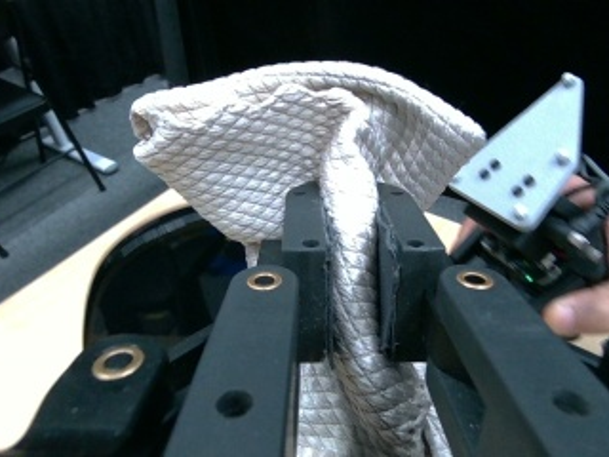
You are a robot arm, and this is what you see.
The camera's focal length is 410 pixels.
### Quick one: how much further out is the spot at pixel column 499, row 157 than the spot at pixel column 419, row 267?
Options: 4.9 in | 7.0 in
4.9 in

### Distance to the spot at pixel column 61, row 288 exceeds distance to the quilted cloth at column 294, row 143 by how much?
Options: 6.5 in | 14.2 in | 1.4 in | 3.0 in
14.2 in

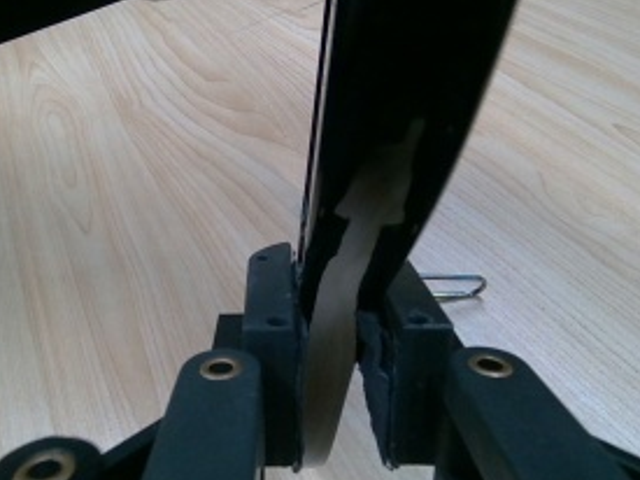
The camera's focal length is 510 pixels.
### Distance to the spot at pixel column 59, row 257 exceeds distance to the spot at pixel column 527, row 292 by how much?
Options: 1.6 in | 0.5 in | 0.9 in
1.6 in

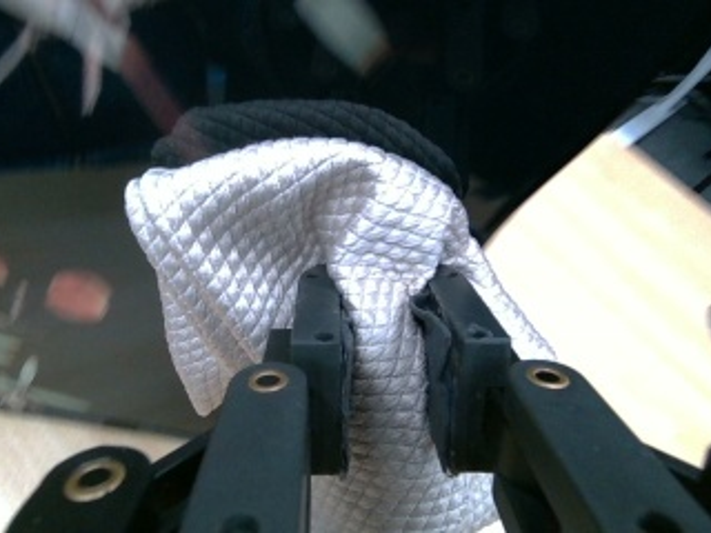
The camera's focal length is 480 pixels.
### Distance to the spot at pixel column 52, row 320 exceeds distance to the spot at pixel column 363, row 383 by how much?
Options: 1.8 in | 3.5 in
1.8 in

